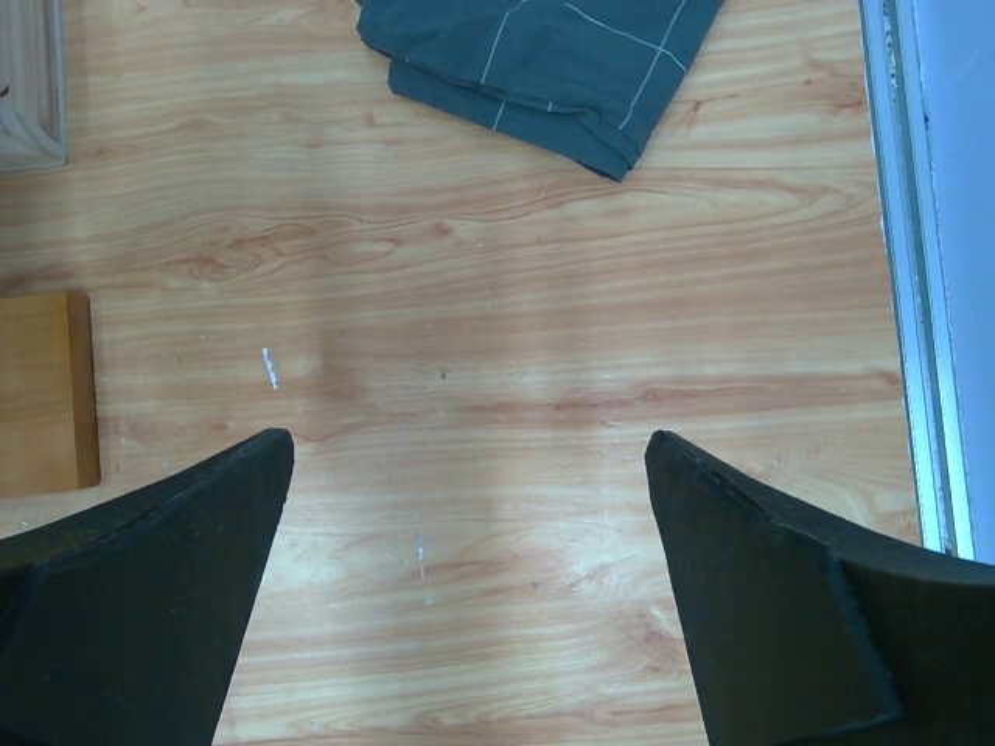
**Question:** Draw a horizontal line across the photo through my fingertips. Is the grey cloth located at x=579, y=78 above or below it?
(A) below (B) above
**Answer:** B

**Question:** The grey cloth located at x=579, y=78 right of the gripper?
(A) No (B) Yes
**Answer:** B

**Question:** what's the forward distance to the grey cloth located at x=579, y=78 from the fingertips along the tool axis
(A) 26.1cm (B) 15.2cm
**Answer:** A

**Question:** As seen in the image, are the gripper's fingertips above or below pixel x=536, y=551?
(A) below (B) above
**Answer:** B

